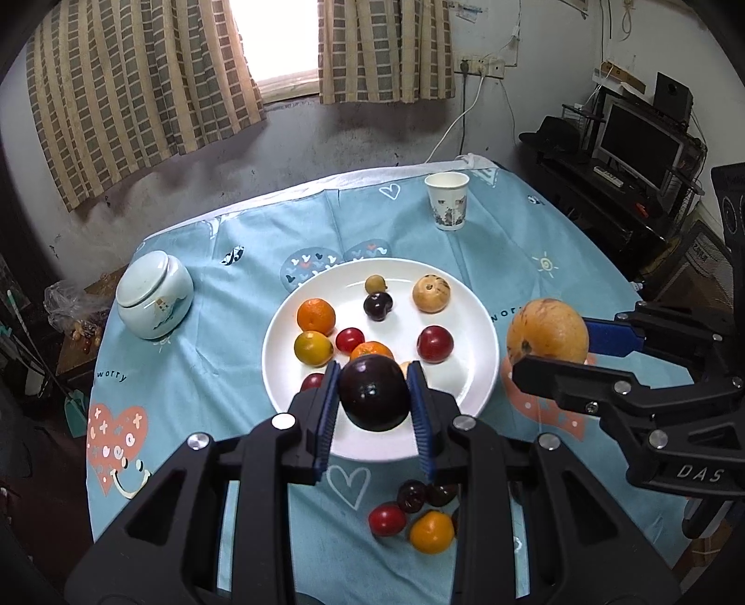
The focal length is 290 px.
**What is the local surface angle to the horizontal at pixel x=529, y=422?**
0 deg

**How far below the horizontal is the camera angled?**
52 deg

